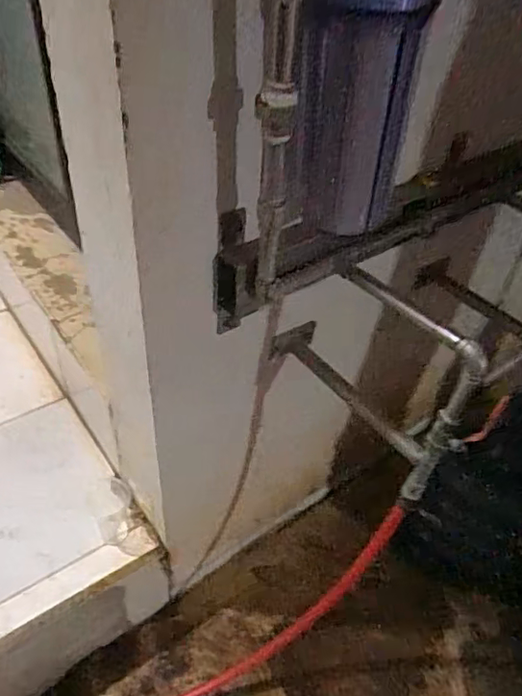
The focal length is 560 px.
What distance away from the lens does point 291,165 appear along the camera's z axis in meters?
0.612

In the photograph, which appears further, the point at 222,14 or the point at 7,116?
the point at 7,116

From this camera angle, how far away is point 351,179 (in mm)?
639

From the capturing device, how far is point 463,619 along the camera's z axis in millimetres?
1150

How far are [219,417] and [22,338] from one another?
0.686m

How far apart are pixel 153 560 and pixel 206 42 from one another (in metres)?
0.861

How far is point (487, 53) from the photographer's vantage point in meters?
0.698

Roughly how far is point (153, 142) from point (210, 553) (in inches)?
32.60

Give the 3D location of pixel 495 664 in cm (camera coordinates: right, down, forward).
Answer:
(46.6, 63.1, 110.6)

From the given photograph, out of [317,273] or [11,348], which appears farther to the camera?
[11,348]

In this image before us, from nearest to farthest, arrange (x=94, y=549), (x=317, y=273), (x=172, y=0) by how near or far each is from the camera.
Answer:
(x=172, y=0), (x=317, y=273), (x=94, y=549)

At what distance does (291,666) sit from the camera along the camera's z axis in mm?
1080

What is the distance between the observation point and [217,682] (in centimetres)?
102.6

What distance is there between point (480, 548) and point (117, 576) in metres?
0.730

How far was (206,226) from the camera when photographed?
796 millimetres

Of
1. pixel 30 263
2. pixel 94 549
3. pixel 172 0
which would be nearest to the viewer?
pixel 172 0

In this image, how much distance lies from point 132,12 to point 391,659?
118.3 centimetres

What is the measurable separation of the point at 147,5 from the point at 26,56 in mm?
743

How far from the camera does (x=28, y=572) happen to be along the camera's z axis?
0.971 meters

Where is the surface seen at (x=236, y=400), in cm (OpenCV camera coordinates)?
(-4.3, 9.2, 97.1)

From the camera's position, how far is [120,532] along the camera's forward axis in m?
1.030

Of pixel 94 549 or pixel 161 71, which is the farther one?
pixel 94 549

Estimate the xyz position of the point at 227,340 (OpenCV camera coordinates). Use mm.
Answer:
(-56, -11, 914)
